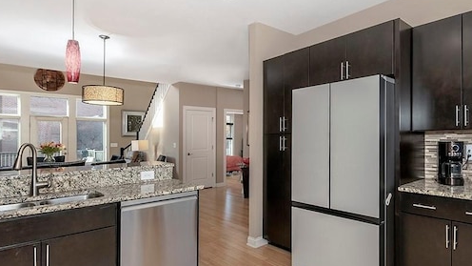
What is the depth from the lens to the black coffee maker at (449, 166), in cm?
251.6
